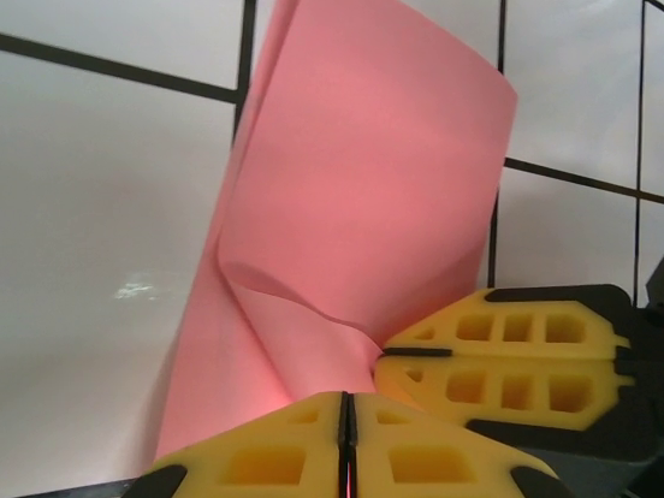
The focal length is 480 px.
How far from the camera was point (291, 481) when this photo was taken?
0.07m

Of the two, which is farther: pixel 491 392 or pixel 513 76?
pixel 513 76

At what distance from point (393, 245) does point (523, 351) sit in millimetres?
51

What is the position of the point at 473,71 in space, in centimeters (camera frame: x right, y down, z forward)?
(5.2, -6.5, 17.2)

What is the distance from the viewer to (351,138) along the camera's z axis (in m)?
0.15

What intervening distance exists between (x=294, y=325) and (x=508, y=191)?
0.329ft

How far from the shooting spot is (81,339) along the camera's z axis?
111mm

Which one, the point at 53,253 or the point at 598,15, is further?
the point at 598,15

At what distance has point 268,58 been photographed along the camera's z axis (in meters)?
0.13

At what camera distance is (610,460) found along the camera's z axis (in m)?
0.10

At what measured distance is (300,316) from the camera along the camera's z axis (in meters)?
0.14

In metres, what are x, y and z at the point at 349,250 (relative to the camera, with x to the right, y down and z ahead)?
(0.005, 0.001, 0.146)

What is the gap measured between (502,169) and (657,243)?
117 millimetres

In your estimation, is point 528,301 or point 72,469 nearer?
point 72,469

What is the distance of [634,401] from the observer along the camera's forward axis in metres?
0.11

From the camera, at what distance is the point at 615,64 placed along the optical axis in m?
0.22

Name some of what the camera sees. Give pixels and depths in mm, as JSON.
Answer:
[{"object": "sheet", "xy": [356, 190], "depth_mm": 147}]
